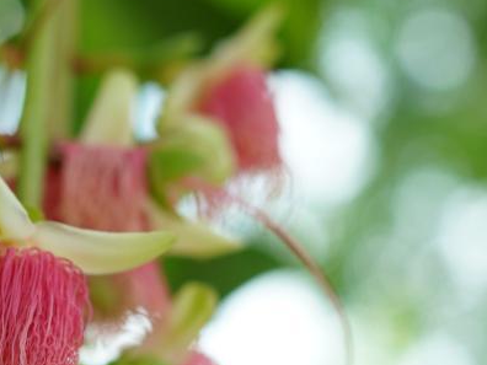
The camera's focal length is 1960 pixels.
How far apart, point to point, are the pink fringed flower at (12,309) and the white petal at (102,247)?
12 mm
